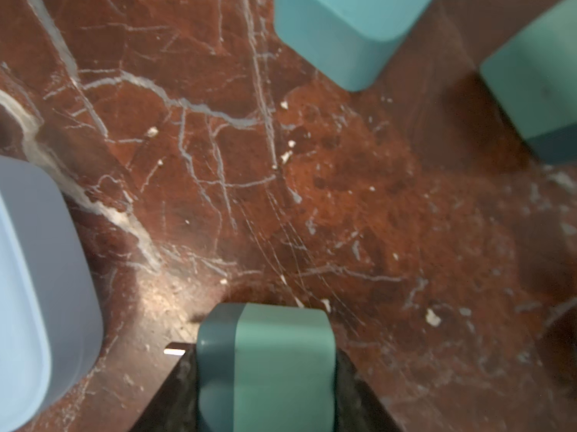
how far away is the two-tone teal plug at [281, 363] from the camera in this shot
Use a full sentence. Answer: From where the picture was taken, the two-tone teal plug at [281, 363] is about 83 millimeters away.
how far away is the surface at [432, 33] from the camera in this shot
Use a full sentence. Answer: From where the picture was taken, the surface at [432, 33] is about 112 millimeters away.
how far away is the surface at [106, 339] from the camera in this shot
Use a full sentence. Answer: From where the picture was taken, the surface at [106, 339] is about 108 millimeters away.
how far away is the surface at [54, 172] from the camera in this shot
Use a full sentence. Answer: From where the picture was taken, the surface at [54, 172] is about 106 millimeters away.
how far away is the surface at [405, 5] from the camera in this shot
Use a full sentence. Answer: From where the picture was taken, the surface at [405, 5] is about 80 millimeters away.
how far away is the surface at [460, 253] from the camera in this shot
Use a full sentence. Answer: From where the picture was taken, the surface at [460, 253] is about 113 millimeters away.
